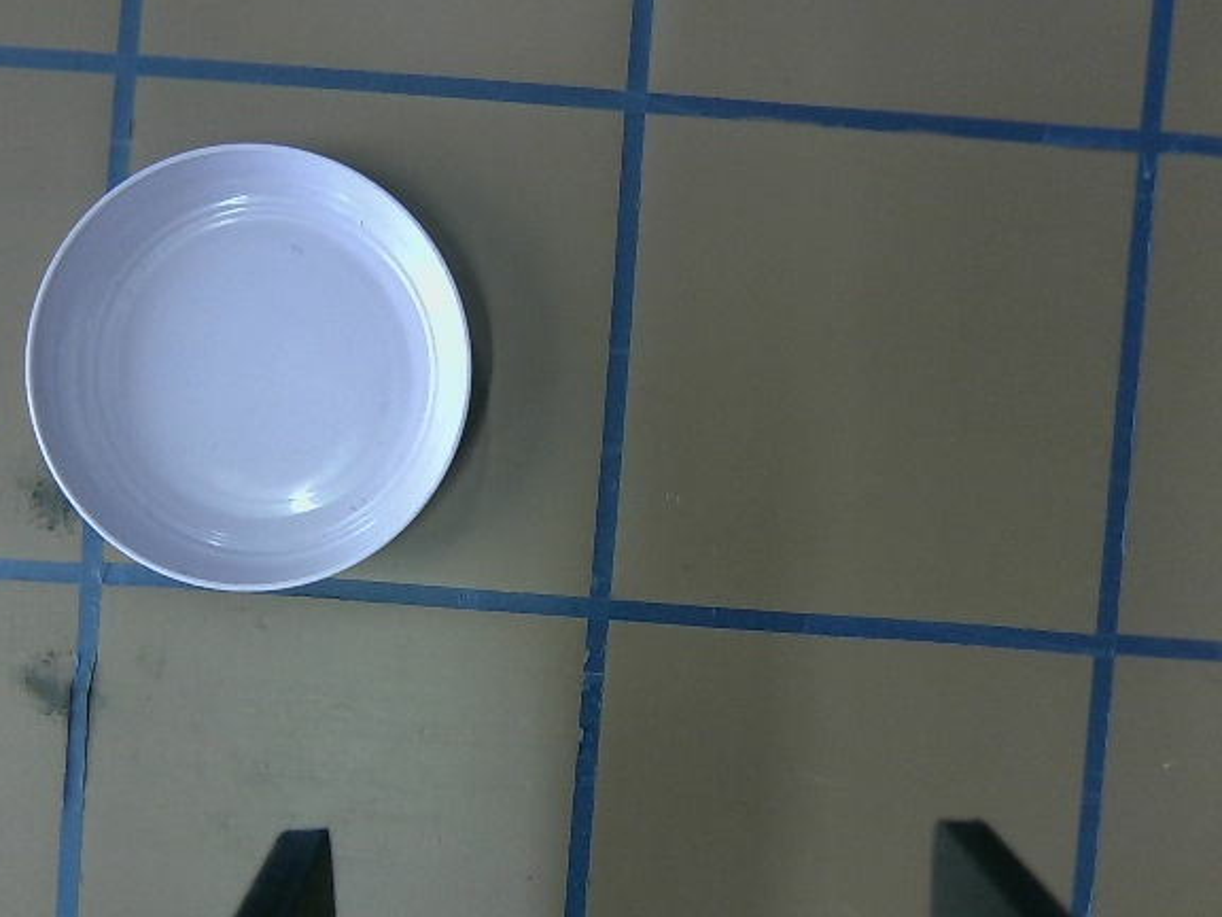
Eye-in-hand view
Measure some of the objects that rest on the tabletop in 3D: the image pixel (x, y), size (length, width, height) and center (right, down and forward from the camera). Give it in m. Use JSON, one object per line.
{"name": "white plate", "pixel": [247, 366], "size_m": [0.192, 0.191, 0.022], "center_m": [-0.162, -0.040, 0.441]}

